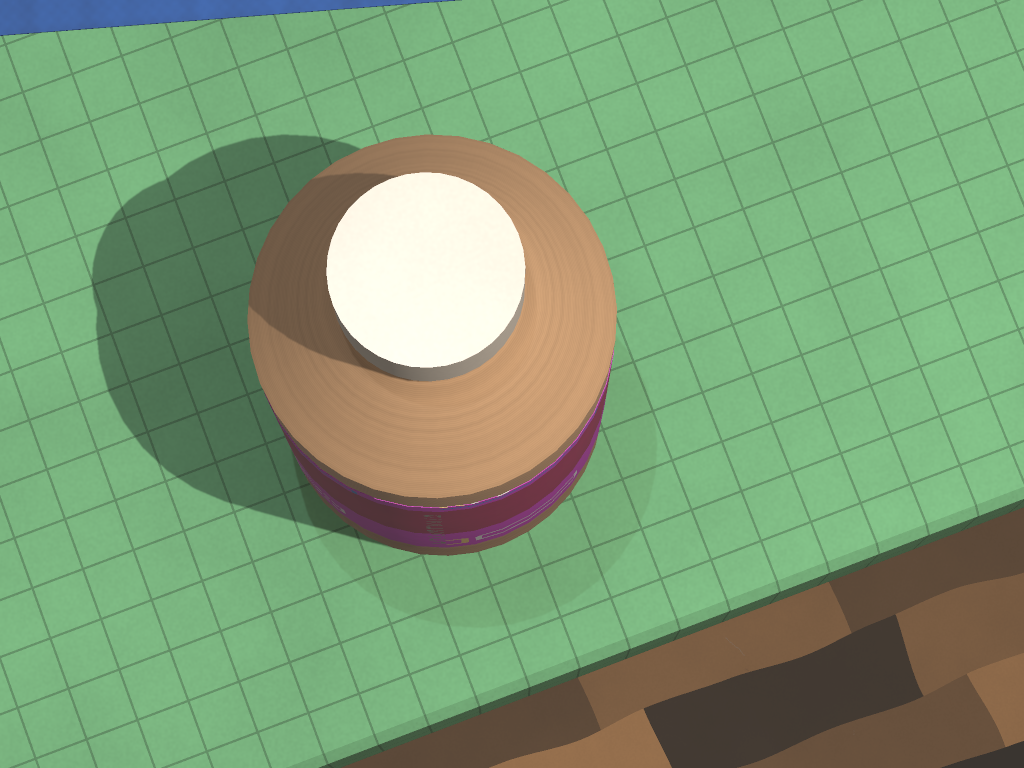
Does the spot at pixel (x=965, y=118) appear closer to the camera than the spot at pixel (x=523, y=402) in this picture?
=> no
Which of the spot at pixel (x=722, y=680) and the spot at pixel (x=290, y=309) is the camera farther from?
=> the spot at pixel (x=722, y=680)
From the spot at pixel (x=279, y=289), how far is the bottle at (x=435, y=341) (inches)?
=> about 1.7 in
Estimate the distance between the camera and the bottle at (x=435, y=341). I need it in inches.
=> about 19.7 in
